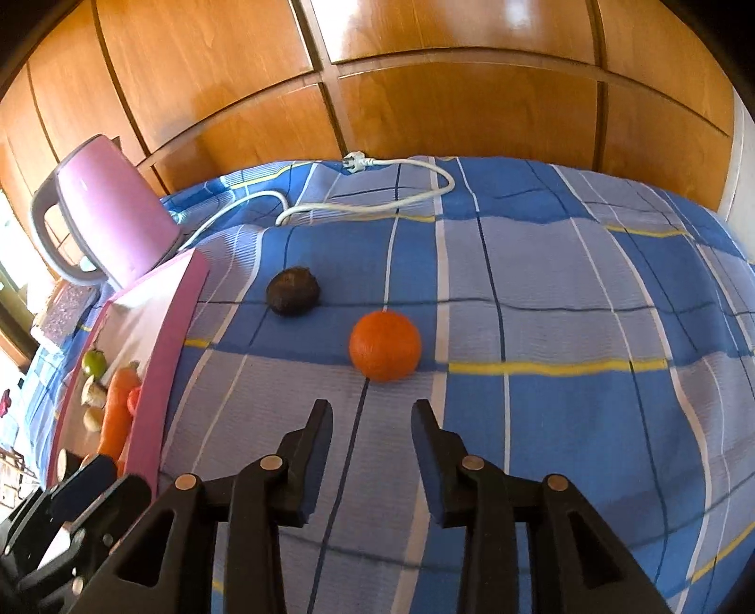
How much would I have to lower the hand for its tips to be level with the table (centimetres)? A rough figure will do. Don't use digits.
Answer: Two centimetres.
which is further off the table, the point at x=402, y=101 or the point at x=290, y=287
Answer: The point at x=402, y=101.
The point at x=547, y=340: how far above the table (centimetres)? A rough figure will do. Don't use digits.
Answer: Zero centimetres.
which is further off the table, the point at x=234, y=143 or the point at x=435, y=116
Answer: The point at x=234, y=143.
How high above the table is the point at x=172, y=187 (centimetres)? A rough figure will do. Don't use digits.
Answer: Six centimetres.
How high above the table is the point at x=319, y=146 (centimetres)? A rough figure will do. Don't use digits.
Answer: Four centimetres.
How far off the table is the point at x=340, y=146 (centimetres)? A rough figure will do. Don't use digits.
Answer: Three centimetres.
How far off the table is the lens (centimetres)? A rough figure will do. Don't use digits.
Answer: Fourteen centimetres.
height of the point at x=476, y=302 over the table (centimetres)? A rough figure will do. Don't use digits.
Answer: Zero centimetres.
